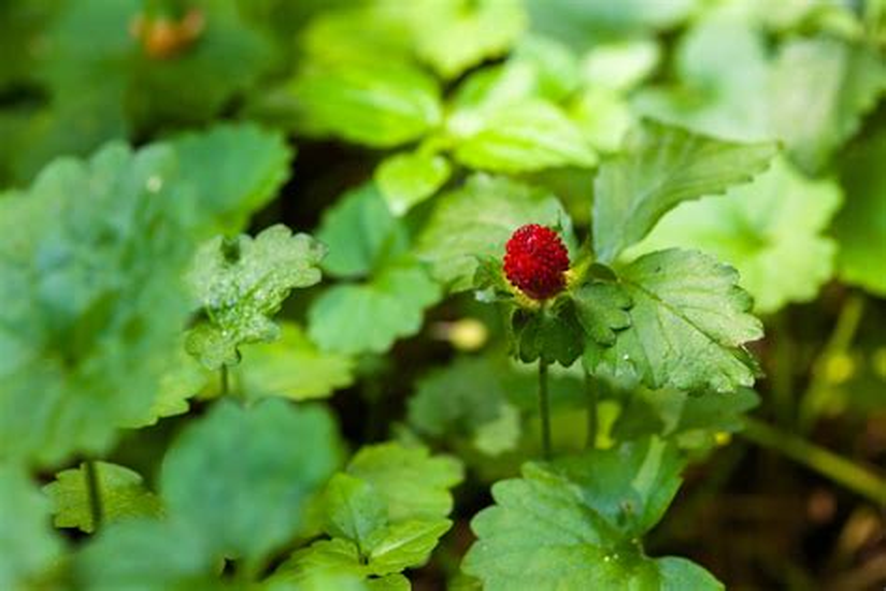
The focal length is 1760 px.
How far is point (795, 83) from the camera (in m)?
0.355
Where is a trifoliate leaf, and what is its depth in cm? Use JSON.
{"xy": [761, 234], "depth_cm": 33.7}
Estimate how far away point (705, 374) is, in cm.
25.5
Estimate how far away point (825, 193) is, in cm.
34.0
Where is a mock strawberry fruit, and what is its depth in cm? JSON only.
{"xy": [537, 260], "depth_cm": 25.6}
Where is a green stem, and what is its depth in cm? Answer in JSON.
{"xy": [827, 358], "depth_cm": 36.3}
